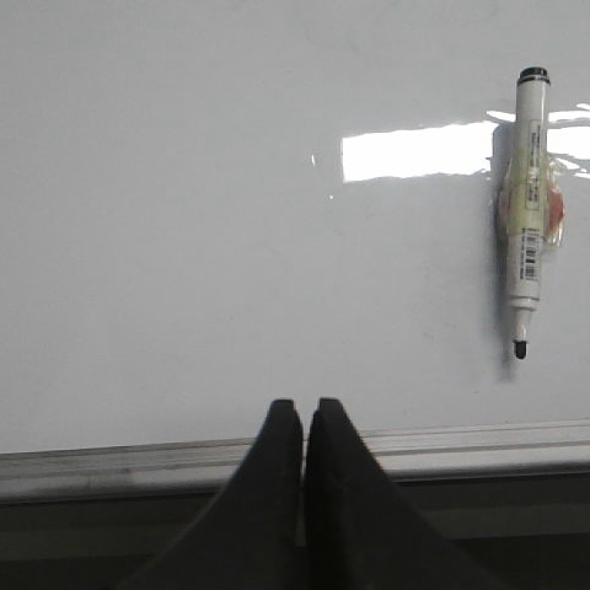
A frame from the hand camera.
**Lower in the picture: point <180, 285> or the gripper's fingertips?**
The gripper's fingertips.

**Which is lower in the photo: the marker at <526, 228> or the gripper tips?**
The gripper tips.

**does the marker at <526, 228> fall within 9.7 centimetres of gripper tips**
Nope.

